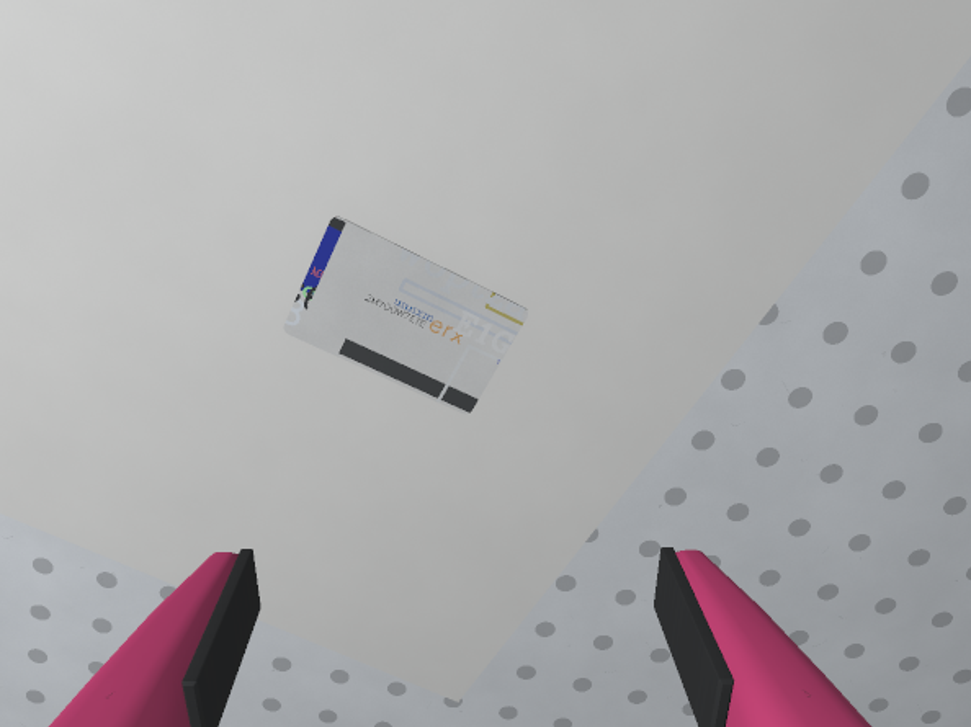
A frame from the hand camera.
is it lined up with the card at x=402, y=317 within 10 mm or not No.
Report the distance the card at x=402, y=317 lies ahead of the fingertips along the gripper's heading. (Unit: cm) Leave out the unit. 16.0
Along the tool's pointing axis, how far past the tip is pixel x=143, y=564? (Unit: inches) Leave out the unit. 6.5
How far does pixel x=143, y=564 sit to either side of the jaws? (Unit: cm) 14.9 to the left
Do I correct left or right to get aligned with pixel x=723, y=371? right
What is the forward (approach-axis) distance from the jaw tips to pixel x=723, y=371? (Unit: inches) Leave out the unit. 6.3
